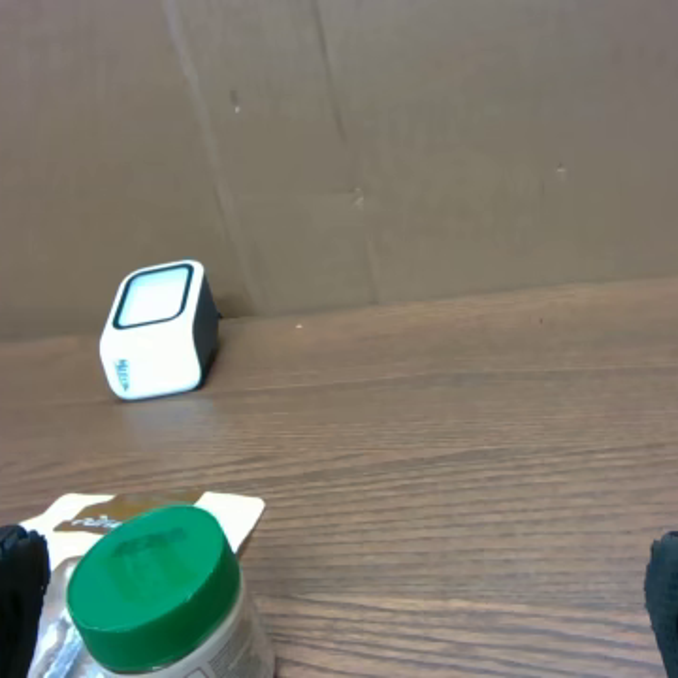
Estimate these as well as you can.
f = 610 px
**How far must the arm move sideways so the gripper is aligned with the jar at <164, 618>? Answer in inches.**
2.8 inches to the left

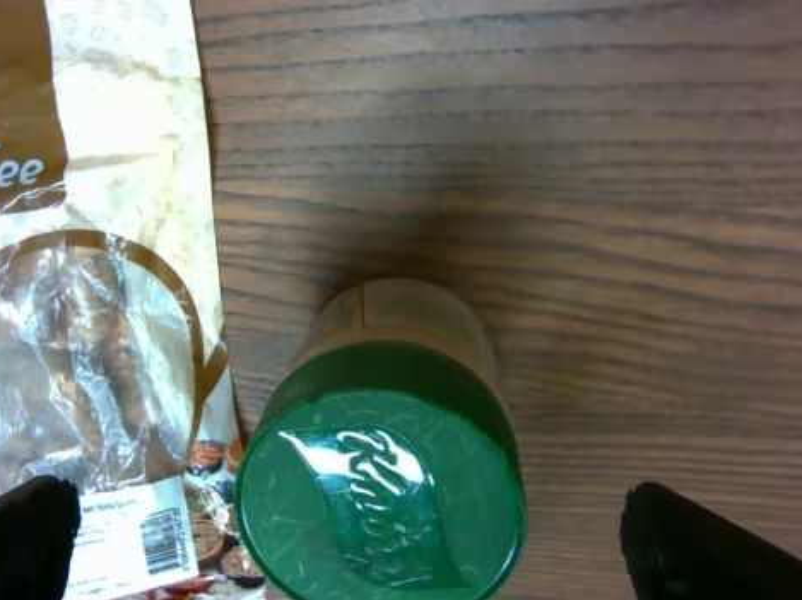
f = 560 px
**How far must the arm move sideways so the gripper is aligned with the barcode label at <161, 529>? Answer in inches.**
2.9 inches to the left

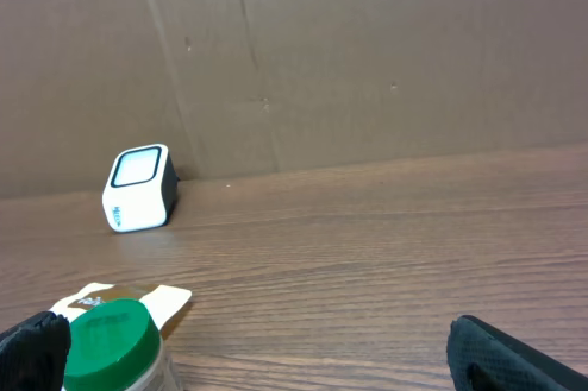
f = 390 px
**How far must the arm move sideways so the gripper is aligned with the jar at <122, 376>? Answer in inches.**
3.5 inches to the left

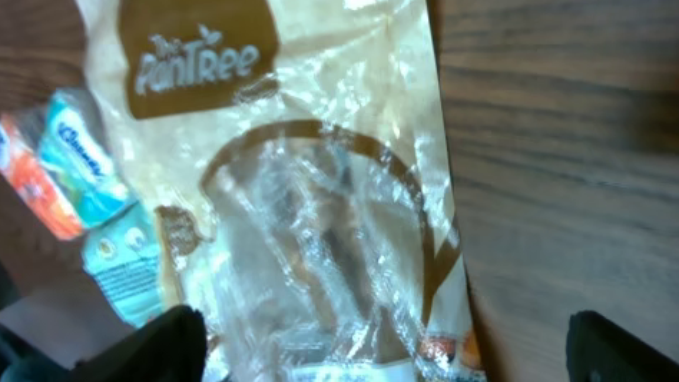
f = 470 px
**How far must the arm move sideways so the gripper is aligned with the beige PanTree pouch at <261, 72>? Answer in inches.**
1.5 inches to the left

